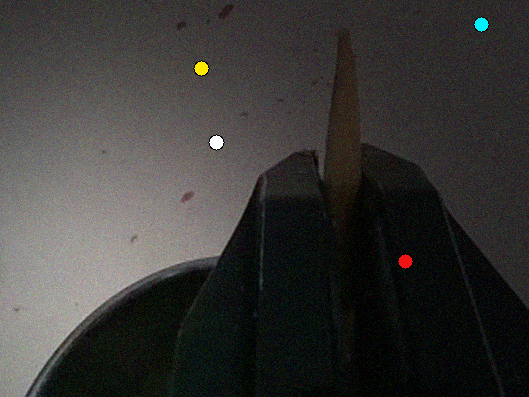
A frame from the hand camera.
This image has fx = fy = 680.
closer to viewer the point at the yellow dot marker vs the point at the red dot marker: the point at the red dot marker
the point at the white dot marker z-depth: 238 mm
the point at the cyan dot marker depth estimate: 232 mm
